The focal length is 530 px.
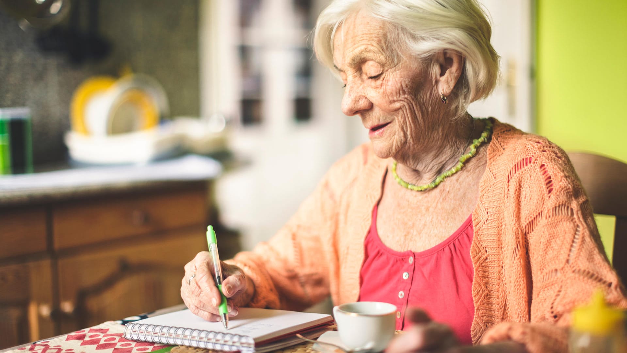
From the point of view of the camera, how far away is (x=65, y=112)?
238 centimetres

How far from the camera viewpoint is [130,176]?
77.6 inches

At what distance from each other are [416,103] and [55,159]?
1853 millimetres

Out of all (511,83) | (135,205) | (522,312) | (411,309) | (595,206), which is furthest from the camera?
(511,83)

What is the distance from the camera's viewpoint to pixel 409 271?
112 centimetres

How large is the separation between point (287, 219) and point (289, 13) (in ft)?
4.73

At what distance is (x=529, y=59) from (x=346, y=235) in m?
1.55

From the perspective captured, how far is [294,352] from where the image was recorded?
816 mm

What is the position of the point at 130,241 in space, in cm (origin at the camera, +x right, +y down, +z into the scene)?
(-67, 24, 196)

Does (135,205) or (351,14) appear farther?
(135,205)

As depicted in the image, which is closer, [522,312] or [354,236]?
[522,312]

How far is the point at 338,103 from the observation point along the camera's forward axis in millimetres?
3984

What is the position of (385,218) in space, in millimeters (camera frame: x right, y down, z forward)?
(166, 96, 1222)

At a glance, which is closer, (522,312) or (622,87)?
(522,312)

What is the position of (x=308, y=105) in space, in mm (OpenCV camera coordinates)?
(-39, -519, 3895)

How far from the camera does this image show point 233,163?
2.41 meters

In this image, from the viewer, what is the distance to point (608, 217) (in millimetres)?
2131

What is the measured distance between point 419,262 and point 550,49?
1.65 metres

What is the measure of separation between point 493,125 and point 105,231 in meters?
1.36

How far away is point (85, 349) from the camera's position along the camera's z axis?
86cm

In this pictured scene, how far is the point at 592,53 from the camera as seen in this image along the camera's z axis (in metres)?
2.12

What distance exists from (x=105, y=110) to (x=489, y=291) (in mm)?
1786

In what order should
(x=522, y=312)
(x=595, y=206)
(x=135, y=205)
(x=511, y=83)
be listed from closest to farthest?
(x=522, y=312) < (x=595, y=206) < (x=135, y=205) < (x=511, y=83)
